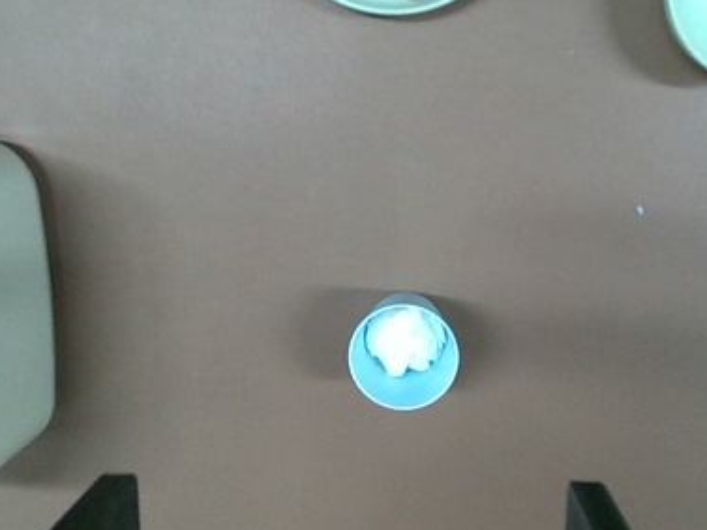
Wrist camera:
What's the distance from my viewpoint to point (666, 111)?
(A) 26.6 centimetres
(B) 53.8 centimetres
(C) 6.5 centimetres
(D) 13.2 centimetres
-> B
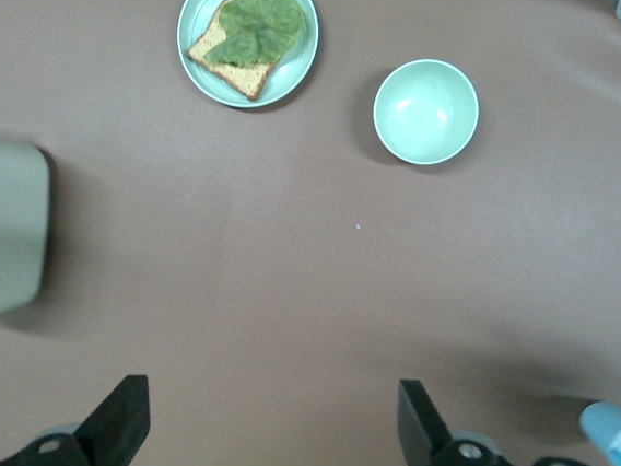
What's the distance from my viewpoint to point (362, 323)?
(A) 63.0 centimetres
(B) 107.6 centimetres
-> A
